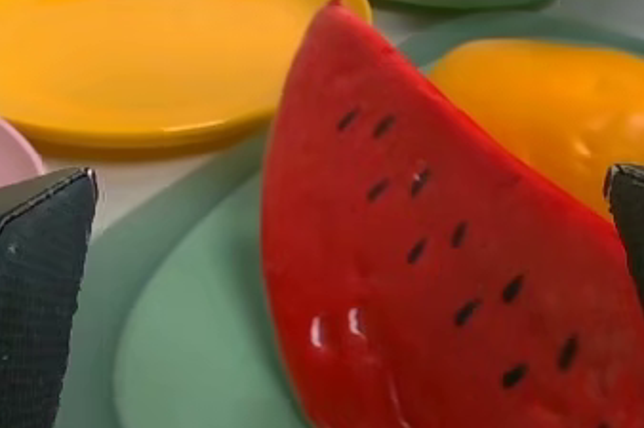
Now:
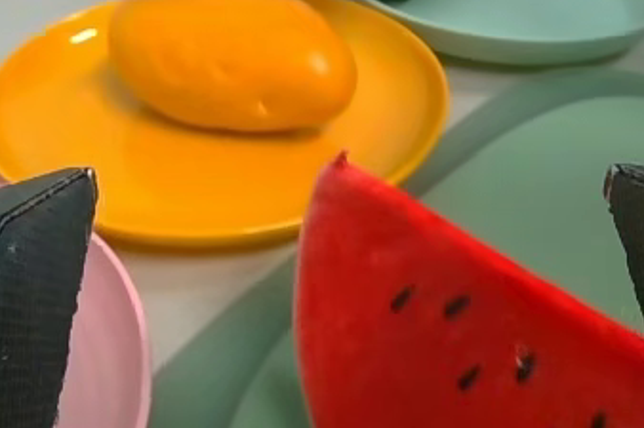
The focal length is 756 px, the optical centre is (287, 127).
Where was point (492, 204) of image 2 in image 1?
hidden
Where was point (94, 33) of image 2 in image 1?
out of view
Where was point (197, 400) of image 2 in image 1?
[108, 280]
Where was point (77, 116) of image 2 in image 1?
[3, 33]
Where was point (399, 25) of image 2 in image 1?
out of view
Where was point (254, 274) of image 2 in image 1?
[173, 175]
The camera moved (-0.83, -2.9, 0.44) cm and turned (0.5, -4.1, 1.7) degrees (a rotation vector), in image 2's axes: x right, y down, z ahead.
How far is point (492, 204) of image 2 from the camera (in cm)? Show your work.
Same point in image 1: hidden, so can't triangulate
Depth by eye: about 27.0 cm
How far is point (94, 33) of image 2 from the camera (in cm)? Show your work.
Same point in image 1: out of view, so can't triangulate
Depth by eye: about 36.7 cm
